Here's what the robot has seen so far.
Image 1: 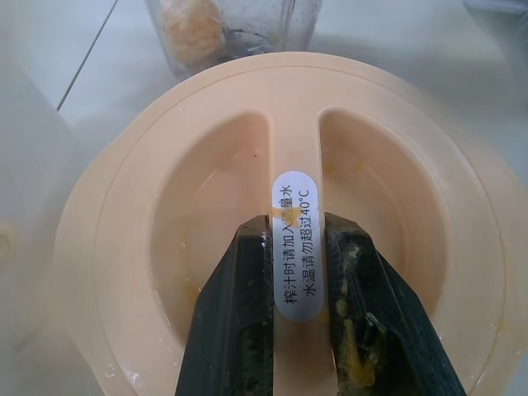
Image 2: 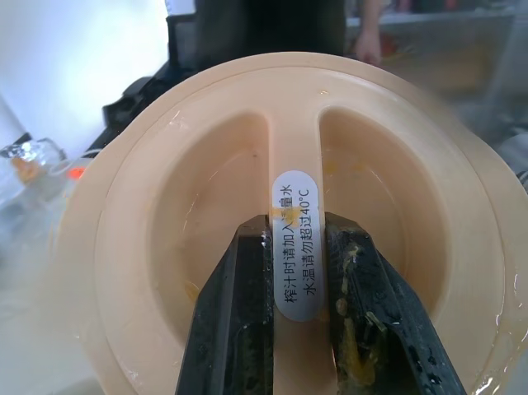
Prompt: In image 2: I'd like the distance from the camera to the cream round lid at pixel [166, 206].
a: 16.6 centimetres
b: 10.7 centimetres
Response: b

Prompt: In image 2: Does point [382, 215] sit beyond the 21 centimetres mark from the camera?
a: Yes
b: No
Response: b

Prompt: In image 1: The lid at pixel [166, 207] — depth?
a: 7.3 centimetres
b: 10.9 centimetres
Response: b

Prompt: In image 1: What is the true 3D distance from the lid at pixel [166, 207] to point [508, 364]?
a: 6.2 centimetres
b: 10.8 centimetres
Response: b

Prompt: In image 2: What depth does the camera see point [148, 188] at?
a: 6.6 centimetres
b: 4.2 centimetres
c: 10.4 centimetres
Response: c

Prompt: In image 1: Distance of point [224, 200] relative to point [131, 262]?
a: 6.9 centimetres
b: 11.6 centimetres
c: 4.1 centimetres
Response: c

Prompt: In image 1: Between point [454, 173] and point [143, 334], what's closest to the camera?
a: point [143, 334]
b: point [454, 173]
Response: a

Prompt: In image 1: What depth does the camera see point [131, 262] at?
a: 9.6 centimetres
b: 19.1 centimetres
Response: a

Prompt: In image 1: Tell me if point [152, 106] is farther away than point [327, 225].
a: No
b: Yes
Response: b

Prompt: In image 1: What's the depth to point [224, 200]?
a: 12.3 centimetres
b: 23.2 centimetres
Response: a

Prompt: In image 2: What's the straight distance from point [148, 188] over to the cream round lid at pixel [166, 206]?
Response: 0.8 centimetres

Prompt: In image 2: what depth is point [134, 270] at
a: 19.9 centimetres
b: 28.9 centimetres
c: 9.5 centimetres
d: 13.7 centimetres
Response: c

